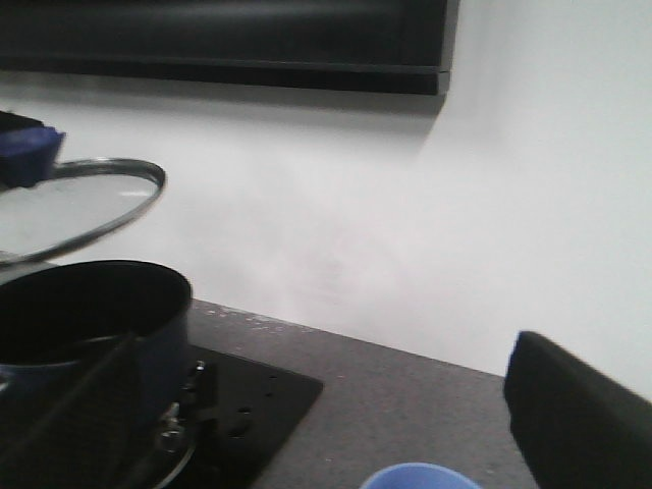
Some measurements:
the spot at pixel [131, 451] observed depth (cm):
40.1
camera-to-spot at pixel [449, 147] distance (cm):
49.3
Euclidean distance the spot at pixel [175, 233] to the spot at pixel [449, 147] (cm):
38.2
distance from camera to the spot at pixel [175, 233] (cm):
67.4
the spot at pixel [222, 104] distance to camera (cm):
58.1
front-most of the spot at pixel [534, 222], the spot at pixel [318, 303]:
spot at pixel [534, 222]
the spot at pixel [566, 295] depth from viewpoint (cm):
49.8
